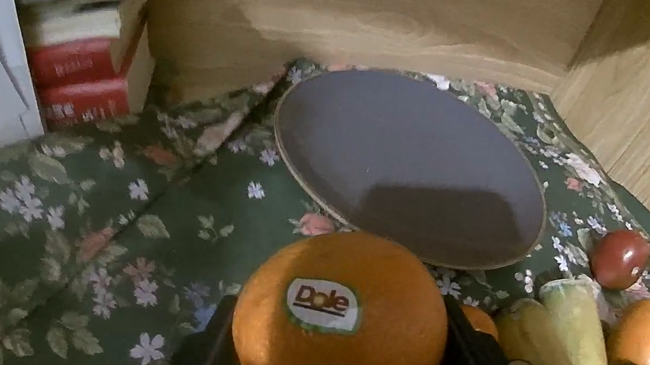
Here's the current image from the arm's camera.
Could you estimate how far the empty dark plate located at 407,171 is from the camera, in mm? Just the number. 219
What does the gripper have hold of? An orange
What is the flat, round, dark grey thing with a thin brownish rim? It is an empty plate.
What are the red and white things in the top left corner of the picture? Books
